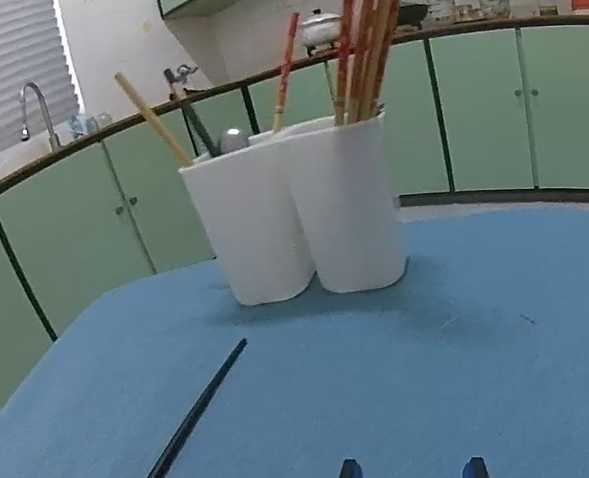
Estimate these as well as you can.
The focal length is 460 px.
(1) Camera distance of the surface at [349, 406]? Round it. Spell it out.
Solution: Twenty-two centimetres
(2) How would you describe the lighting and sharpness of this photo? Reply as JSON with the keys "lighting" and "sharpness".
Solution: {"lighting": "fairly even indoor light", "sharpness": "slightly soft"}
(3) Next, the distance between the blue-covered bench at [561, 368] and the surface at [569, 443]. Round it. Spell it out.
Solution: Five centimetres
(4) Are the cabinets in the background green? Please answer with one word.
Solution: Yes
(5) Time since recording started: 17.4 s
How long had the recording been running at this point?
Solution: 17.4 seconds
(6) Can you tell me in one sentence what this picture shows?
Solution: A white two-part holder with chopsticks and other utensils stands on a blue surface beside a dark stick, with green kitchen cabinets in the background.
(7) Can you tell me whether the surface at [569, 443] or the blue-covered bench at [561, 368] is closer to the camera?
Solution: The surface at [569, 443]
